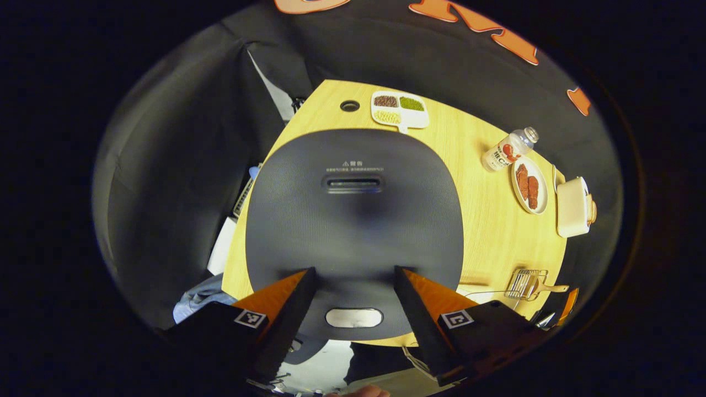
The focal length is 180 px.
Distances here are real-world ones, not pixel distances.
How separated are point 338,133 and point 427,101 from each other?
1.416ft

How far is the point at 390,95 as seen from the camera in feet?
1.396

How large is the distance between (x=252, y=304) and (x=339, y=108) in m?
0.522

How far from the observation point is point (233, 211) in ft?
3.125

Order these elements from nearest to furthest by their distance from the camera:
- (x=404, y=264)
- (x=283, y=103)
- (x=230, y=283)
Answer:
(x=404, y=264)
(x=230, y=283)
(x=283, y=103)

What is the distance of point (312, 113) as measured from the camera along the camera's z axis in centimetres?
45.1

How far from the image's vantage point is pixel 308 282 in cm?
13.3

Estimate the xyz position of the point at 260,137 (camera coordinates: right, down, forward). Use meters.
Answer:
(-0.598, -0.455, 0.937)

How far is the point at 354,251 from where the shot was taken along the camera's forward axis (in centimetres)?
15.1

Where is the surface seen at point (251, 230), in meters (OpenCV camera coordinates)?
(-0.105, 0.034, 0.155)

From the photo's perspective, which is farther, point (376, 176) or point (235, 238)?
point (235, 238)

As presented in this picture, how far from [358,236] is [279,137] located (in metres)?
0.423

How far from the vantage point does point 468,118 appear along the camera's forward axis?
402 mm

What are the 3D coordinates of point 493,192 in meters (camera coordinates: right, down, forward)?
(0.347, -0.024, 0.336)

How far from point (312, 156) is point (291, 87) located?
0.870 meters

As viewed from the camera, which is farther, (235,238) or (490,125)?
(490,125)

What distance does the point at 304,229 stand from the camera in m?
0.157

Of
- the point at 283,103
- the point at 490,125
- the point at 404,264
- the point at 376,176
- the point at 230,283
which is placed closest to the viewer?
the point at 404,264

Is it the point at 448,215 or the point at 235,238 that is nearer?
the point at 448,215

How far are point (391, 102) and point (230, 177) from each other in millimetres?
926

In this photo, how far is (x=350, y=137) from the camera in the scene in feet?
0.592

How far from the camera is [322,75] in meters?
0.547

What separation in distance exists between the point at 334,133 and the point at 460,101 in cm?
48.4
